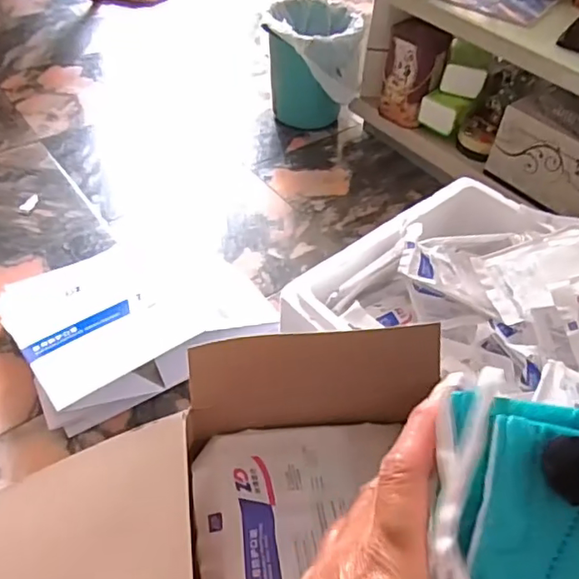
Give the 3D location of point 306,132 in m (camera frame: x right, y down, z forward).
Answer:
(0.044, -0.418, 1.488)

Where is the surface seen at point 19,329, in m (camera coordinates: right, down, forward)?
(-0.462, 0.068, 0.971)

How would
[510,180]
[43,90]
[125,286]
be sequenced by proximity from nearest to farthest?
[125,286], [510,180], [43,90]

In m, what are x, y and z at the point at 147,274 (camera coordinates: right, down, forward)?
(-0.276, -0.029, 1.102)

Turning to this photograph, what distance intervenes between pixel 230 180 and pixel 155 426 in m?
1.092

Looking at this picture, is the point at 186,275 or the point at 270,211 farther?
the point at 270,211

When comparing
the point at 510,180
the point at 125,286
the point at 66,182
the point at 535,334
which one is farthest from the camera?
the point at 66,182

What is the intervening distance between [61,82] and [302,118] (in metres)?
0.747

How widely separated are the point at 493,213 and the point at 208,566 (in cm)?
72.6

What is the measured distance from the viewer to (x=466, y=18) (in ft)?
3.707

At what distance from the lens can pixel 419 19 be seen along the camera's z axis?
1.248 metres

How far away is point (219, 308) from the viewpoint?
3.352 feet

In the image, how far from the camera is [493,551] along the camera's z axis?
0.221m

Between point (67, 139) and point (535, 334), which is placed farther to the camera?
point (67, 139)

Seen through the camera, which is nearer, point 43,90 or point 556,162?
point 556,162

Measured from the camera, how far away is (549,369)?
680mm

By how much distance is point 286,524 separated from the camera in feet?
1.269

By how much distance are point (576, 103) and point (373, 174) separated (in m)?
0.468

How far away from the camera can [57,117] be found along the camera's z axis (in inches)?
60.47

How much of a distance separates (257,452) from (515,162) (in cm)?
100.5

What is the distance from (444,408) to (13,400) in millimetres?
956

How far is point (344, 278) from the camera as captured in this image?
76.9 cm

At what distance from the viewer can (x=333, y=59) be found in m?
1.375
